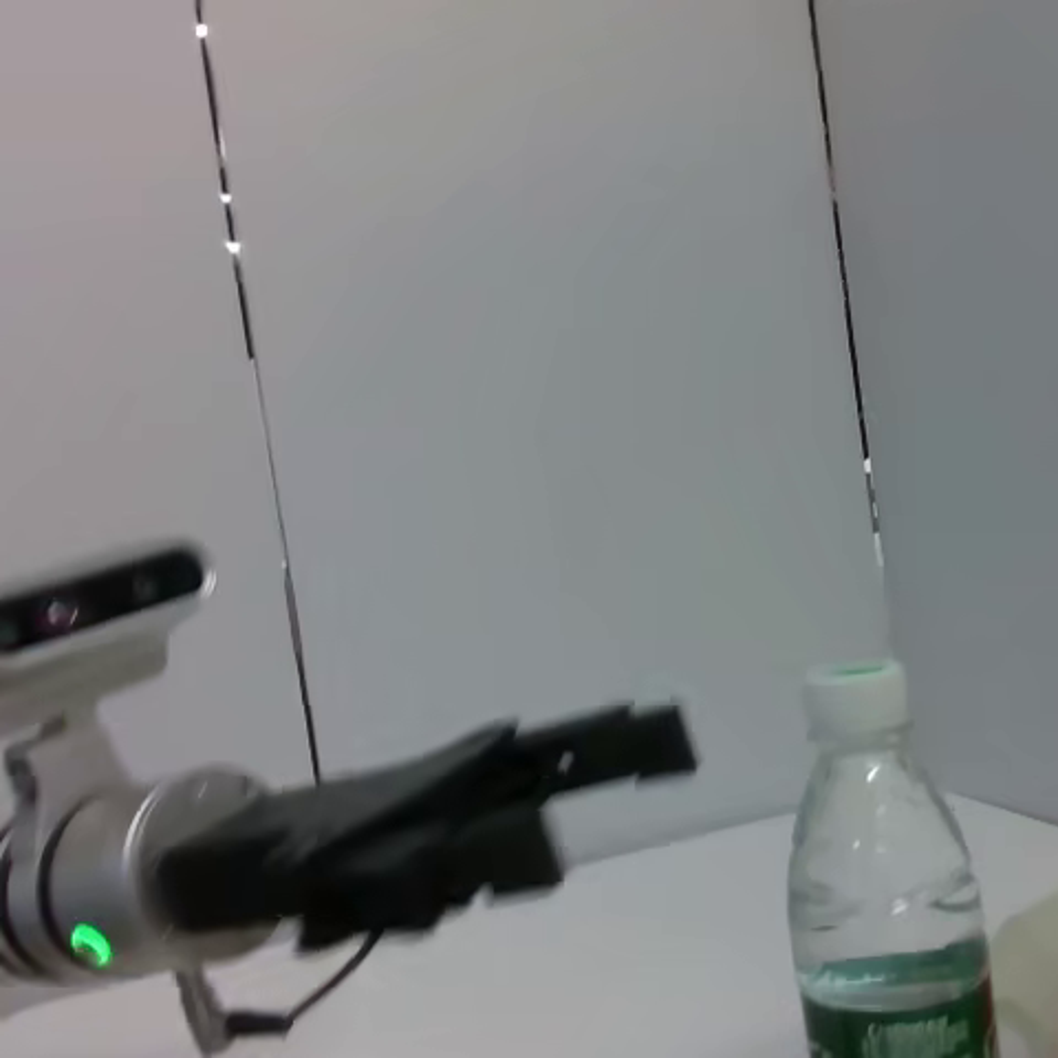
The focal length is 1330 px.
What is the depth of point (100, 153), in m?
0.752
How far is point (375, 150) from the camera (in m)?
0.804
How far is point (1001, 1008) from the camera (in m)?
0.456
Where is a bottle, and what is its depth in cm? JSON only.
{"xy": [884, 891], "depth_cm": 39.5}
